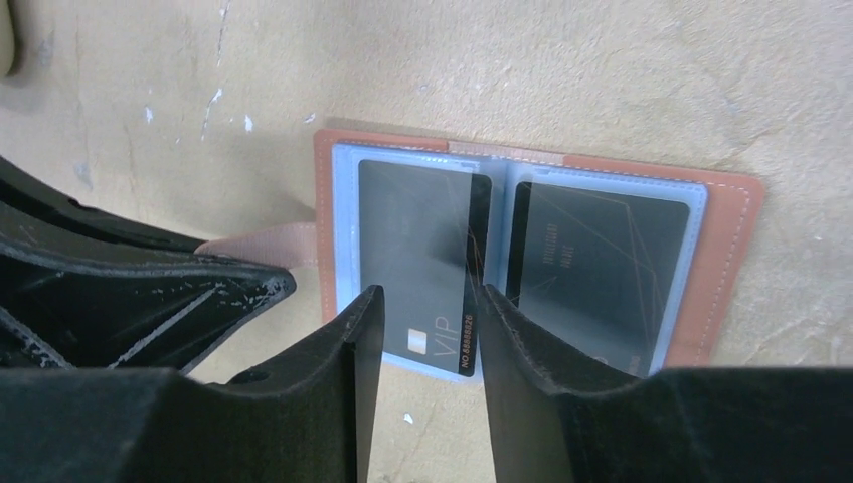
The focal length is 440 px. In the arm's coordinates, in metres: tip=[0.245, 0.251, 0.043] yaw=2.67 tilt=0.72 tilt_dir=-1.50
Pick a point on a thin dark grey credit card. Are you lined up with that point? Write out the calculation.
Thin dark grey credit card: at (424, 205)
Going straight down, the gripper lands at: (452, 274)
Offset right in the image ~ -0.012 m
Offset up in the image ~ 0.025 m
Image right, in the arm's axes = (cos(yaw), sin(yaw)) = (cos(2.67), sin(2.67)) = (-0.891, 0.454)
Image up, in the arm's axes = (-sin(yaw), cos(yaw)) = (-0.454, -0.891)
Move = offset right * image right + offset up * image up = -0.012 * (-0.891, 0.454) + 0.025 * (-0.454, -0.891) = (-0.001, -0.028) m
New position = tip + move = (0.245, 0.251) + (-0.001, -0.028) = (0.244, 0.223) m
Length of the move = sqrt((-0.001)**2 + (-0.028)**2) = 0.028 m
Lined up (within 0.02 m)? 0.028 >= 0.02, so no
